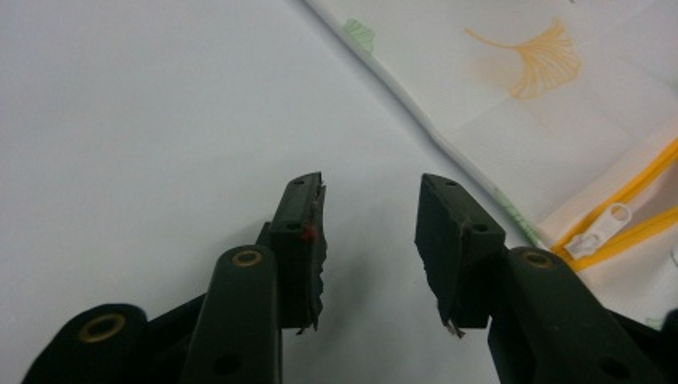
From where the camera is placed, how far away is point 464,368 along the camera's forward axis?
0.119m

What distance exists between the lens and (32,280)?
4.98 inches

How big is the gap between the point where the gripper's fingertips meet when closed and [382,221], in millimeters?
33

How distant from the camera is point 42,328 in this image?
119 mm

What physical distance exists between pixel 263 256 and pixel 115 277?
0.089 m

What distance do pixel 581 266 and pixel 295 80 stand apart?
0.154 m

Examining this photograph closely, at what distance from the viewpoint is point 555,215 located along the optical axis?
0.151 meters

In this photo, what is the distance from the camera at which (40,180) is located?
0.475 feet

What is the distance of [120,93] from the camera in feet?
0.549

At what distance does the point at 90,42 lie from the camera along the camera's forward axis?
182 millimetres

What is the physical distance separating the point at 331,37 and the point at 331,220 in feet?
0.361

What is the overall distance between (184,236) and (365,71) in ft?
0.393

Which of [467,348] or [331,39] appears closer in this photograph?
[467,348]

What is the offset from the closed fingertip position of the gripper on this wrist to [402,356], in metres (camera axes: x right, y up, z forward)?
(0.012, -0.050, 0.007)

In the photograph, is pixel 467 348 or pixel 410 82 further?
pixel 410 82

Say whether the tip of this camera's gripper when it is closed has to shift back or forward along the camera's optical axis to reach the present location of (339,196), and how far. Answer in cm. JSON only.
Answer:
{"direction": "forward", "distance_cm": 3.5}

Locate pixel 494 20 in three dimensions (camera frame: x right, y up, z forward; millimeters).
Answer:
(93, 103, 206)

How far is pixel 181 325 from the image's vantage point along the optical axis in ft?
0.217

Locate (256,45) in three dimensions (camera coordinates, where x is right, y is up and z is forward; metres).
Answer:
(-0.045, 0.079, 0.187)

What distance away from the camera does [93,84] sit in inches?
6.66

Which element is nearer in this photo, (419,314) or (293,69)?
(419,314)

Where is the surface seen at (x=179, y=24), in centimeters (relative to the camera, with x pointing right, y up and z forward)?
(-8.9, 9.3, 19.2)

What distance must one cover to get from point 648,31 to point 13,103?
13.75 inches

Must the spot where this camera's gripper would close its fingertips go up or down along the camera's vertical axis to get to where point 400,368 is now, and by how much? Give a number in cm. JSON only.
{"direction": "down", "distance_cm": 5.3}

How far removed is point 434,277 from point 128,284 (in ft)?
0.360
